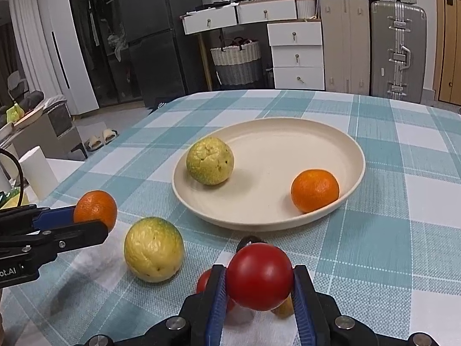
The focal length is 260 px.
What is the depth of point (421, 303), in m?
0.15
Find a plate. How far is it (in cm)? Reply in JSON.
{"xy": [273, 149], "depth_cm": 30.8}
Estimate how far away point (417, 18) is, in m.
0.94
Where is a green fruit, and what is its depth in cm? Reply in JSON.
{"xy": [153, 243], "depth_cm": 16.5}
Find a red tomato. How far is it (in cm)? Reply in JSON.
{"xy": [259, 277], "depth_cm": 10.6}
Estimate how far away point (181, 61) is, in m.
1.67
